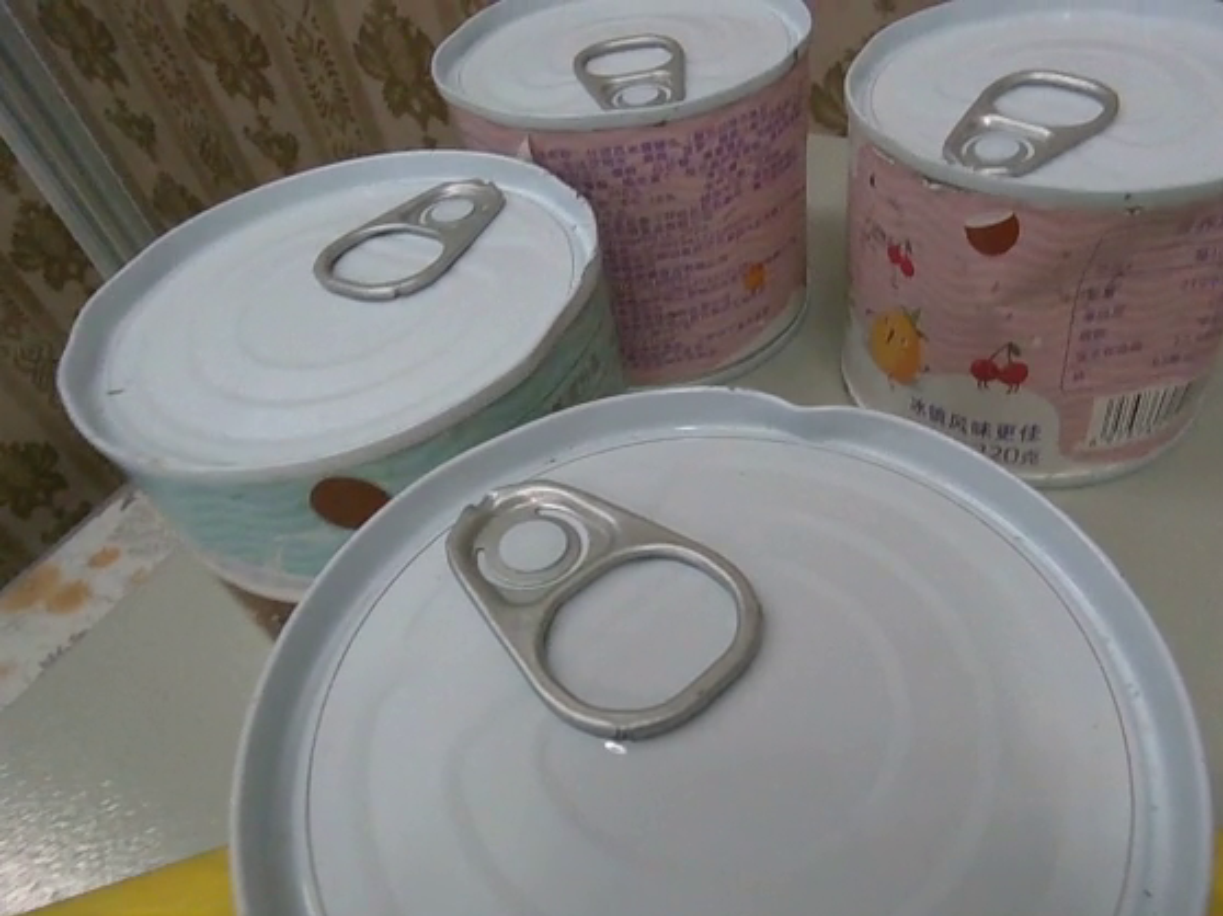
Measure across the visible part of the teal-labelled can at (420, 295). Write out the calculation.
Real span: about 7.1 cm
Edge pixels: (133, 481), (576, 194)
Span in pixels = sqrt((576 - 133)^2 + (481 - 194)^2) = 528 px
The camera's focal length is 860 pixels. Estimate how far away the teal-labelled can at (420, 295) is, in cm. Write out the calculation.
Depth = focal length * real span / span in pixels = 860 * 7.1 / 528 = 11.6 cm
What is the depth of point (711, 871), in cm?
6.1
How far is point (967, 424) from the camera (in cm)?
15.3
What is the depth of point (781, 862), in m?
0.061
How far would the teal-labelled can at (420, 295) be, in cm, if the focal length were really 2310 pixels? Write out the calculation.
Depth = focal length * real span / span in pixels = 2310 * 7.1 / 528 = 31.1 cm
